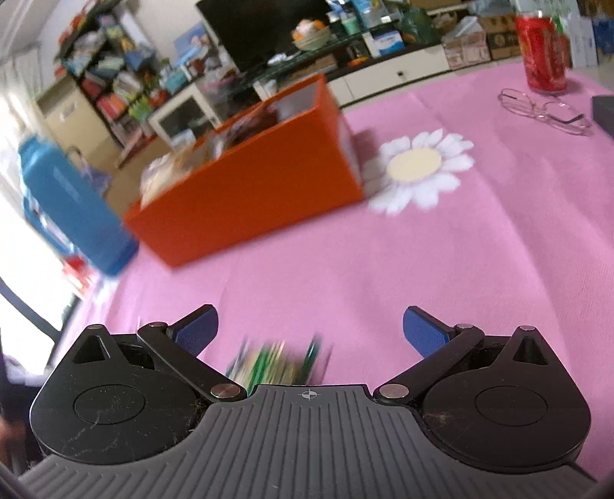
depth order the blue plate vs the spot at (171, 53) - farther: Not found.
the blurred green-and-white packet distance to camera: 16.6 cm.
